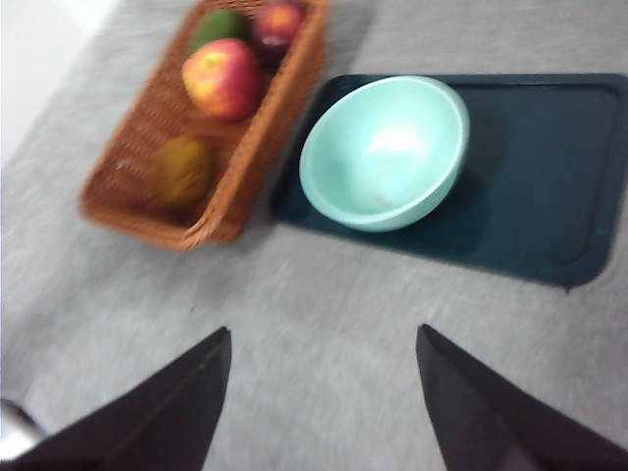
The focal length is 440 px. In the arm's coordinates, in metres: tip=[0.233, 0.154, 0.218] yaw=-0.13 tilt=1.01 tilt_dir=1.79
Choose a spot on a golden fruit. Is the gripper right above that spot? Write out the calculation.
Golden fruit: pixel (183, 170)
Spot straight below the gripper: (473, 432)
Offset right in the image ≈ -0.220 m
Offset up in the image ≈ 0.237 m
Image right, in the arm's axes = (cos(yaw), sin(yaw)) = (cos(-0.13), sin(-0.13)) = (0.992, -0.130)
Image up, in the arm's axes = (-sin(yaw), cos(yaw)) = (0.130, 0.992)
Move = offset right * image right + offset up * image up = -0.220 * (0.992, -0.130) + 0.237 * (0.130, 0.992) = (-0.187, 0.264) m
New position = tip + move = (0.233, 0.154) + (-0.187, 0.264) = (0.046, 0.418) m
Distance to move = sqrt((-0.187)^2 + 0.264^2) = 0.324 m
Lined up (within 0.02 m)? 0.324 >= 0.02, so no
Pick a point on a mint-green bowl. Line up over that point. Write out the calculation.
Mint-green bowl: pixel (385, 151)
Spot straight below the gripper: (473, 432)
Offset right in the image ≈ -0.030 m
Offset up in the image ≈ 0.217 m
Image right, in the arm's axes = (cos(yaw), sin(yaw)) = (cos(-0.13), sin(-0.13)) = (0.992, -0.130)
Image up, in the arm's axes = (-sin(yaw), cos(yaw)) = (0.130, 0.992)
Move = offset right * image right + offset up * image up = -0.030 * (0.992, -0.130) + 0.217 * (0.130, 0.992) = (-0.002, 0.219) m
New position = tip + move = (0.233, 0.154) + (-0.002, 0.219) = (0.231, 0.373) m
Distance to move = sqrt((-0.002)^2 + 0.219^2) = 0.219 m
Lined up to begin with (within 0.02 m)? 0.219 >= 0.02, so no
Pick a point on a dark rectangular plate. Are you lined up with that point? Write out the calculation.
Dark rectangular plate: pixel (549, 177)
Spot straight below the gripper: (473, 432)
Offset right in the image ≈ 0.081 m
Offset up in the image ≈ 0.158 m
Image right, in the arm's axes = (cos(yaw), sin(yaw)) = (cos(-0.13), sin(-0.13)) = (0.992, -0.130)
Image up, in the arm's axes = (-sin(yaw), cos(yaw)) = (0.130, 0.992)
Move = offset right * image right + offset up * image up = 0.081 * (0.992, -0.130) + 0.158 * (0.130, 0.992) = (0.101, 0.146) m
New position = tip + move = (0.233, 0.154) + (0.101, 0.146) = (0.334, 0.300) m
Distance to move = sqrt(0.101^2 + 0.146^2) = 0.178 m
Lined up (within 0.02 m)? 0.178 >= 0.02, so no
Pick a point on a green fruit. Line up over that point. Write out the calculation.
Green fruit: pixel (218, 24)
Spot straight below the gripper: (473, 432)
Offset right in the image ≈ -0.172 m
Offset up in the image ≈ 0.387 m
Image right, in the arm's axes = (cos(yaw), sin(yaw)) = (cos(-0.13), sin(-0.13)) = (0.992, -0.130)
Image up, in the arm's axes = (-sin(yaw), cos(yaw)) = (0.130, 0.992)
Move = offset right * image right + offset up * image up = -0.172 * (0.992, -0.130) + 0.387 * (0.130, 0.992) = (-0.120, 0.406) m
New position = tip + move = (0.233, 0.154) + (-0.120, 0.406) = (0.113, 0.560) m
Distance to move = sqrt((-0.120)^2 + 0.406^2) = 0.423 m
Lined up to begin with (within 0.02 m)? 0.423 >= 0.02, so no
